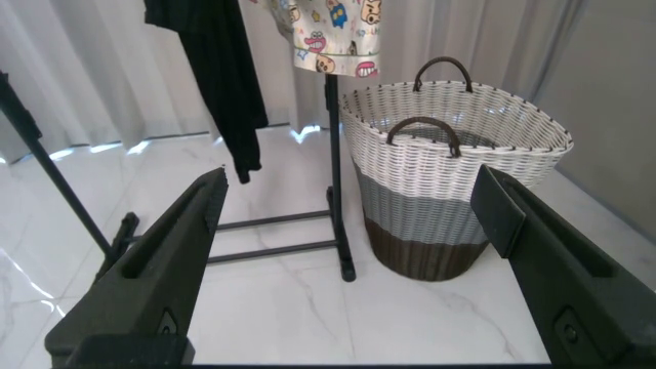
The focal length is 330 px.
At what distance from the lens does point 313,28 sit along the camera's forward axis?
0.70 m

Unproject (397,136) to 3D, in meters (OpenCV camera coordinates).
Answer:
(0.145, -0.095, 0.680)

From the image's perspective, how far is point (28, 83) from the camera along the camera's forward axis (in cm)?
136.6

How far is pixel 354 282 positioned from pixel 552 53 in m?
1.24

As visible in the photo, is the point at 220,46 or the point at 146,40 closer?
the point at 220,46

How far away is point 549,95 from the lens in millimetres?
1353

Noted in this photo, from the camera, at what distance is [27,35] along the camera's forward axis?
49.05 inches

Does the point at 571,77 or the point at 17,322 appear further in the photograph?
the point at 571,77

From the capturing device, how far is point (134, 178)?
1.38 metres

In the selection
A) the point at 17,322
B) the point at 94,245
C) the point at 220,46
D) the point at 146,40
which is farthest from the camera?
the point at 146,40

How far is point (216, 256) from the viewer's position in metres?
1.02

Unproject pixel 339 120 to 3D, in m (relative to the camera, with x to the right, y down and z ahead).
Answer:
(0.034, -0.161, 0.854)

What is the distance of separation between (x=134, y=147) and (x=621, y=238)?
1947mm

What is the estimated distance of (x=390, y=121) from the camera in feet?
3.19

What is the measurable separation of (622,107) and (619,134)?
9.0 cm

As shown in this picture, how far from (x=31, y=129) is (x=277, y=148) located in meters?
0.90

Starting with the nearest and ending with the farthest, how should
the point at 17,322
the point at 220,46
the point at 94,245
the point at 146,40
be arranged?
the point at 220,46, the point at 17,322, the point at 94,245, the point at 146,40

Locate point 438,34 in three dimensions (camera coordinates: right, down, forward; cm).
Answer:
(47.6, -63.6, 140.7)

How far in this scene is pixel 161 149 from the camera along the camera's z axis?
1547 millimetres

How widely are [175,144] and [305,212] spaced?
31.87 inches

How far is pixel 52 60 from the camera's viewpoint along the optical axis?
1320 millimetres

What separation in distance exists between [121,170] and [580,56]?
6.216ft

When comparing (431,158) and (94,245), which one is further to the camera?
(94,245)
